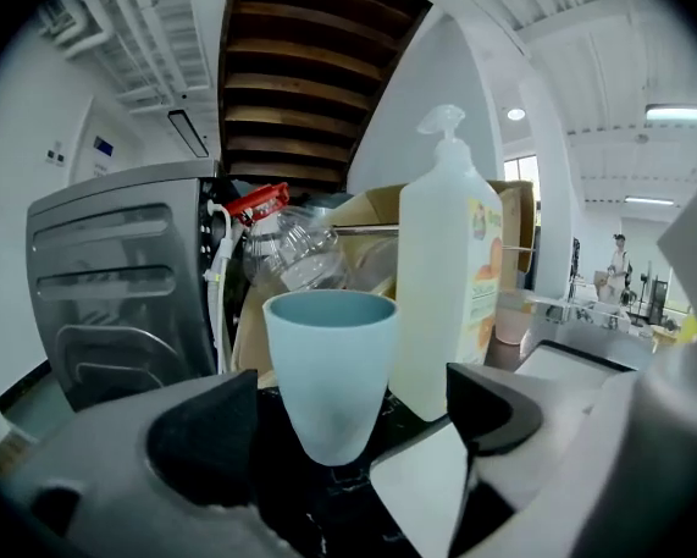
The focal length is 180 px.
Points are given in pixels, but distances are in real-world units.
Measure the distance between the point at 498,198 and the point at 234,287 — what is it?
47.1 centimetres

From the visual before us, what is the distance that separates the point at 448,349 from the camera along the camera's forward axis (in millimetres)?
127

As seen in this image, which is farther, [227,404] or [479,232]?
[479,232]

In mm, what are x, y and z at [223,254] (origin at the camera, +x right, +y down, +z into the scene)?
(-201, -40, 264)

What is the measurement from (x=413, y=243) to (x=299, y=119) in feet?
5.99

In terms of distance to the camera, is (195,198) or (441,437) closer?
(441,437)

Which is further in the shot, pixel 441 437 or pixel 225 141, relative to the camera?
pixel 225 141

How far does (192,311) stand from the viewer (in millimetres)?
248

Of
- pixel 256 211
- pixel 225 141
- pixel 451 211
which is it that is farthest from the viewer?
pixel 225 141

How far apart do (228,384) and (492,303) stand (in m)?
0.21

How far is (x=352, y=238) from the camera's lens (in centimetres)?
59.5

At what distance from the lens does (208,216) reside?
26.4 centimetres

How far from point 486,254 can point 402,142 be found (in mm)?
1495

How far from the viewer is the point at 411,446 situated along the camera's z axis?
0.412 ft

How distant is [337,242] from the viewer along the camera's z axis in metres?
0.42

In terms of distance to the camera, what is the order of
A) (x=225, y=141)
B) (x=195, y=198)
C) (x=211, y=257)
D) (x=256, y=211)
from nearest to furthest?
1. (x=195, y=198)
2. (x=211, y=257)
3. (x=256, y=211)
4. (x=225, y=141)

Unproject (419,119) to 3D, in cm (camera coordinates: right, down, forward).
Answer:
(48.1, -109.9, 98.3)

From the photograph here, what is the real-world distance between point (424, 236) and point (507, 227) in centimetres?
27.1

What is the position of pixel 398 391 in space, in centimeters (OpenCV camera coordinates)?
(5.1, 11.6, 16.8)

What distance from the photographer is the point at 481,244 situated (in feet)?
0.41

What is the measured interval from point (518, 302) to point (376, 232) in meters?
0.40

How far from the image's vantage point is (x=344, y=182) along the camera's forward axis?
6.894 ft

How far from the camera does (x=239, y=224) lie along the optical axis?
0.34 meters
